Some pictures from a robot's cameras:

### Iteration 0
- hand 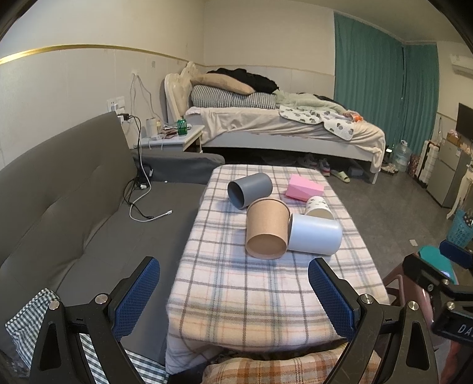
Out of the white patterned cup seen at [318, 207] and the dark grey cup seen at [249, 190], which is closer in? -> The white patterned cup
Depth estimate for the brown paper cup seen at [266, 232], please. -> 304 millimetres

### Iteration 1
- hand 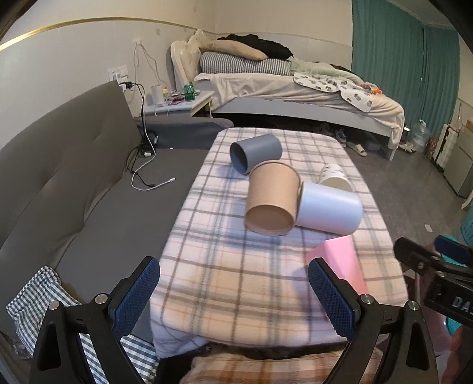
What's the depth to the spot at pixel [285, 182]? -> 271 millimetres
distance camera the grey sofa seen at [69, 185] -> 520 millimetres
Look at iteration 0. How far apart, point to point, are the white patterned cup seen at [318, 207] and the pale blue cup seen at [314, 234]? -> 73 millimetres
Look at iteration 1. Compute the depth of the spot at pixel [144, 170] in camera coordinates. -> 814 millimetres
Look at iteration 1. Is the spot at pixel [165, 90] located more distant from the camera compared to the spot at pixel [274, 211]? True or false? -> True
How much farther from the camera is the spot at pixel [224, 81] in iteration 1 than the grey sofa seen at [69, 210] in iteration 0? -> 895 millimetres
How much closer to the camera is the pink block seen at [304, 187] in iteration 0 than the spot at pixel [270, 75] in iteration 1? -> 914 millimetres
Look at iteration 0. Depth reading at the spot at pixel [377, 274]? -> 283 millimetres
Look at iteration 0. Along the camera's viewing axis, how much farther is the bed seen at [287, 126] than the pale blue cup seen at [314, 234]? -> 1249 millimetres
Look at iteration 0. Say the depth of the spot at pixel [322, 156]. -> 1907 millimetres
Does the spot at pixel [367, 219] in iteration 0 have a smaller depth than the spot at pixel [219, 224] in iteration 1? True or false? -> False
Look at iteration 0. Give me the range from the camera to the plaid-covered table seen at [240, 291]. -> 281 millimetres
